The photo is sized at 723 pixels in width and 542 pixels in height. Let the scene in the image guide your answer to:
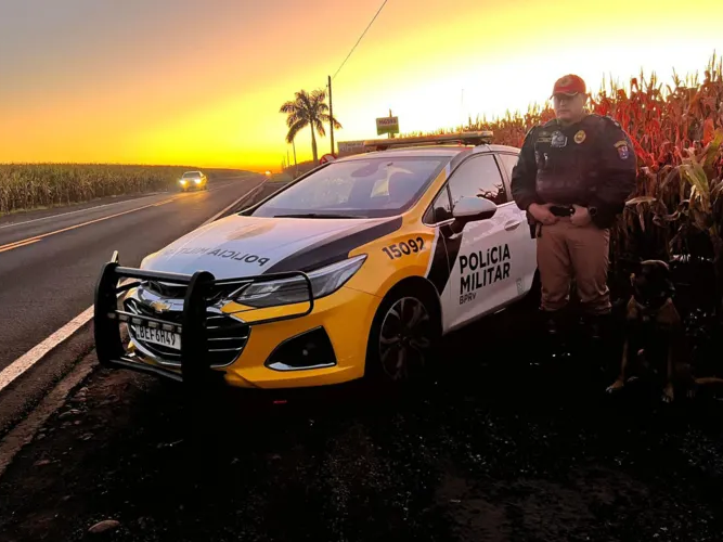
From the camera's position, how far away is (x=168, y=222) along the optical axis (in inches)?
637

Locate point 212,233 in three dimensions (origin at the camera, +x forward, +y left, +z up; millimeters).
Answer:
(4336, 974, 246)

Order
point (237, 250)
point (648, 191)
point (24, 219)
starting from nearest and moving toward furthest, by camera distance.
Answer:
point (237, 250)
point (648, 191)
point (24, 219)

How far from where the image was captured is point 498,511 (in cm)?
264

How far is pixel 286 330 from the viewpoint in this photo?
3437mm

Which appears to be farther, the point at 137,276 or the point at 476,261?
the point at 476,261

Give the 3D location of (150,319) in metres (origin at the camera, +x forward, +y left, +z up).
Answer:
(3.58, 1.14, -0.26)

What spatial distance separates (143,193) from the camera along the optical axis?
149 ft

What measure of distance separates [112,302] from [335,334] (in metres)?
1.31

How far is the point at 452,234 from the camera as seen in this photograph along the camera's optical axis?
4.43m

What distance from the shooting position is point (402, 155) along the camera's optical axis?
16.9 ft

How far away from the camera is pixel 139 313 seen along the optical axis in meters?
3.75

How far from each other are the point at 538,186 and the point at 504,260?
62 centimetres

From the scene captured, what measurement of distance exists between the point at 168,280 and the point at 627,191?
317 centimetres

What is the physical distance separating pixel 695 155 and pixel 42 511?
5.32 metres

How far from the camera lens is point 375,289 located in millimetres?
3702

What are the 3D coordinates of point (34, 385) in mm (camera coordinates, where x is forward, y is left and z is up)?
(4236, 2085, -729)

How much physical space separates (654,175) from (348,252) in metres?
3.49

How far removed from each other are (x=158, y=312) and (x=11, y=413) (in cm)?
106

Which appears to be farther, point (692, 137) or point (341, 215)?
point (692, 137)

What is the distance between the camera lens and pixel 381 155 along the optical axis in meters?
5.30

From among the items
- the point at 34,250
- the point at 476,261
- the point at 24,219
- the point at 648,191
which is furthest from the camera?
the point at 24,219

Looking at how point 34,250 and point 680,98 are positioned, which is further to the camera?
point 34,250
